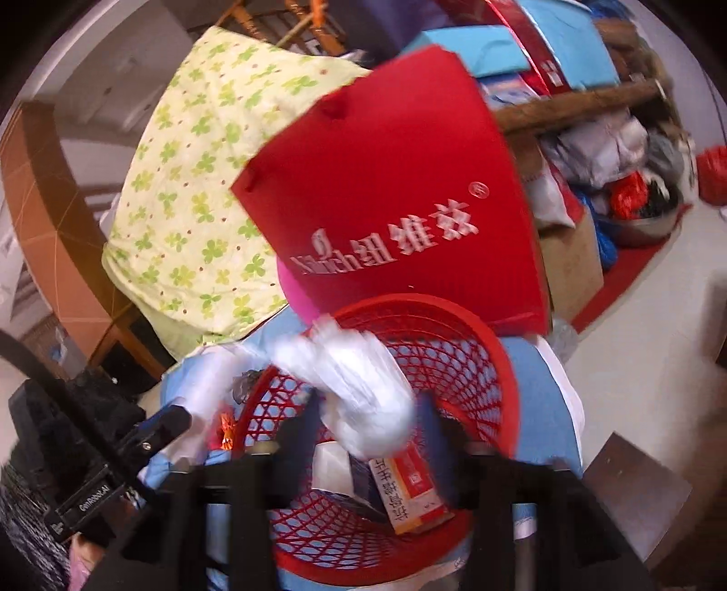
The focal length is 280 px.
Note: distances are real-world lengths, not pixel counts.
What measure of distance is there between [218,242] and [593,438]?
1.47 metres

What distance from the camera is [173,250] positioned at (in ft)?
3.27

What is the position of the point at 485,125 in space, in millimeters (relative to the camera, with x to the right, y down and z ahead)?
(95, -156, 168)

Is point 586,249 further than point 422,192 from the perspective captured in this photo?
Yes

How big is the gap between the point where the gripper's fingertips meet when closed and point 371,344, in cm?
2.5

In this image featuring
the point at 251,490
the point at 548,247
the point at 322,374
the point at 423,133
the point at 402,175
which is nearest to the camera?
the point at 251,490

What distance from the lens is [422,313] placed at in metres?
0.24

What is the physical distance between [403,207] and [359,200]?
0.04 m

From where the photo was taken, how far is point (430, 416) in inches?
4.07

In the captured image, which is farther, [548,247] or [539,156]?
[548,247]

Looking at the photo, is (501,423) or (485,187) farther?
(485,187)

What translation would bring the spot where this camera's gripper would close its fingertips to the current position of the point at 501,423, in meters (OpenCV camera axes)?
(0.072, 0.020, 0.002)

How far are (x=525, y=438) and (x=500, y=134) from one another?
0.937 ft

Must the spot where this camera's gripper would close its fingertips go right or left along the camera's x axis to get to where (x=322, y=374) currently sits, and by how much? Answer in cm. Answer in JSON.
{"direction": "left", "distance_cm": 2.2}

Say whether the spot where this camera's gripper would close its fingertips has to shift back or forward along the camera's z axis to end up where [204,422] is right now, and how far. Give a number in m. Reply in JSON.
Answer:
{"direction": "forward", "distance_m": 0.028}

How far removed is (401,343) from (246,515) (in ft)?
0.78

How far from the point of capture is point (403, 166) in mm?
210

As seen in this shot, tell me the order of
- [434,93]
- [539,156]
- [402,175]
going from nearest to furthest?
[434,93] → [402,175] → [539,156]

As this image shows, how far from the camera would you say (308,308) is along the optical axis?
585 millimetres

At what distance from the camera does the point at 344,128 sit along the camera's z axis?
19.3cm

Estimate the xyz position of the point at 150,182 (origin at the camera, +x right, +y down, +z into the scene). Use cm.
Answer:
(-99.8, -63.2, 86.8)

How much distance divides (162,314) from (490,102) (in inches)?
57.48

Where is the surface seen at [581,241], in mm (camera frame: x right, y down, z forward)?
(637, -234, 623)

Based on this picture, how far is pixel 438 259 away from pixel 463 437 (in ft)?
0.69

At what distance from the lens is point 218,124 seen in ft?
2.76

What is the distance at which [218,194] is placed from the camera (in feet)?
3.16

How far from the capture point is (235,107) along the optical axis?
667 mm
